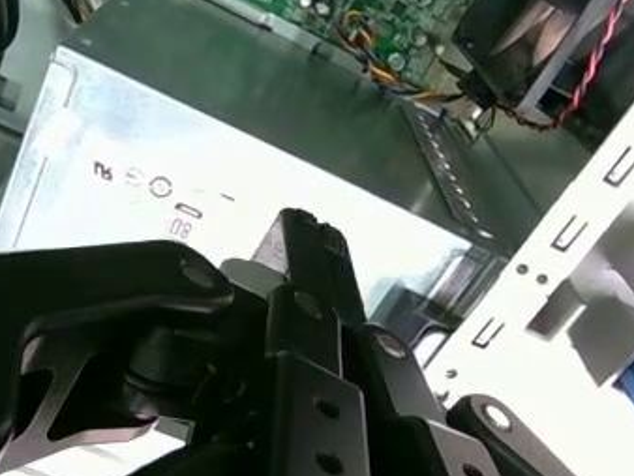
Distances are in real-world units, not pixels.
> Distance between the spot at <573, 452> and the spot at <49, 8> please
40.2 centimeters
> How much distance separates the camera from the spot at <128, 135>?
20.7 centimeters
> Could you estimate how far the spot at <503, 150> is from the camera?
28.5 centimeters
> Which is nearer to us in this shot, the spot at <263, 139> or the spot at <49, 8>?
The spot at <263, 139>
> Is the spot at <75, 89> more distant from the camera than 13 centimeters? True or false?
True
